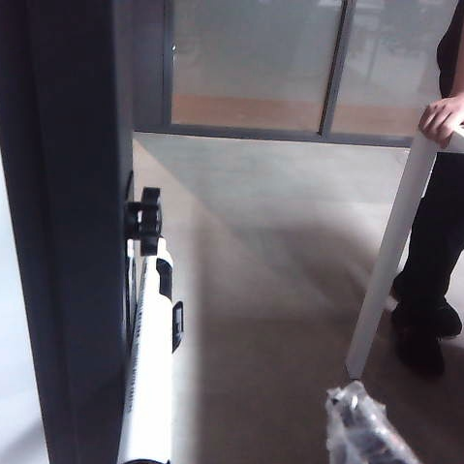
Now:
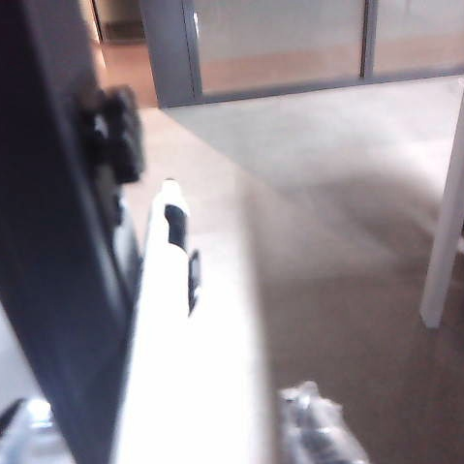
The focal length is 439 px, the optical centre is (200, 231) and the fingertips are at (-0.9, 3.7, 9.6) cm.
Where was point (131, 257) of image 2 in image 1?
[133, 303]
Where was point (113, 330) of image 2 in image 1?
[119, 357]
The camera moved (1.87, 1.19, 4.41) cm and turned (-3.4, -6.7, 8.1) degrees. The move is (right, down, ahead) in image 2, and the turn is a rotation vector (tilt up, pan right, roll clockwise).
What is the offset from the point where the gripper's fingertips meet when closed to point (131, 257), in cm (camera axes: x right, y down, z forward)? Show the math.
In image 1: (133, 303)
Lens distortion: small
Corrected for the turn = (133, 303) rotated by (3.4, 6.7, -8.1) degrees = (194, 281)
Disparity in x = 194 - 131 = 63 px
Pixels from centre = 194 - 200 = -6 px
Depth = (focal length * move right - pixels from centre * move ahead) / disparity = (439 * 1.87 - (-6) * 4.41) / 63 = (820.93 - (-26.46)) / 63 = 847.39 / 63 = 13.5 cm
Right of the camera = (x - centre x) * depth / focal length = (131 - 200) * 13.5 / 439 = -2.1 cm
Down from the camera = (y - centre y) * depth / focal length = (257 - 231) * 13.5 / 439 = 0.8 cm
From the fingertips = (right, down, depth) - fingertips = (-2.1, 0.8, 13.5) - (-0.9, 3.7, 9.6) = (-1.2, -2.9, 3.9) cm
If I closed now, would that point be between the fingertips? no
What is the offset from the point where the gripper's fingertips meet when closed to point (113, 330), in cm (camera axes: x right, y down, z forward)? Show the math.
In image 1: (119, 357)
Lens distortion: small
Corrected for the turn = (119, 357) rotated by (3.4, 6.7, -8.1) degrees = (188, 334)
Disparity in x = 188 - 113 = 75 px
Pixels from centre = 188 - 200 = -12 px
Depth = (focal length * move right - pixels from centre * move ahead) / disparity = (439 * 1.87 - (-12) * 4.41) / 75 = (820.93 - (-52.92)) / 75 = 873.85 / 75 = 11.7 cm
Right of the camera = (x - centre x) * depth / focal length = (113 - 200) * 11.7 / 439 = -2.3 cm
Down from the camera = (y - centre y) * depth / focal length = (330 - 231) * 11.7 / 439 = 2.6 cm
From the fingertips = (right, down, depth) - fingertips = (-2.3, 2.6, 11.7) - (-0.9, 3.7, 9.6) = (-1.4, -1.1, 2.1) cm
If I closed now, would that point be between the fingertips? no
